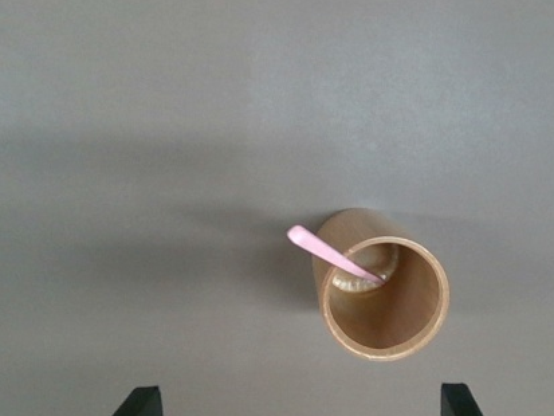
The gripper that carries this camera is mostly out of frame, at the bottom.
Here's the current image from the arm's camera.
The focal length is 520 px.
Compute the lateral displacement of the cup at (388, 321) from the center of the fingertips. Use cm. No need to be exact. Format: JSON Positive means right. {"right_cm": 5}
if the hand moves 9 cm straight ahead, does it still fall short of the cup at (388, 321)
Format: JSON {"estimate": true}
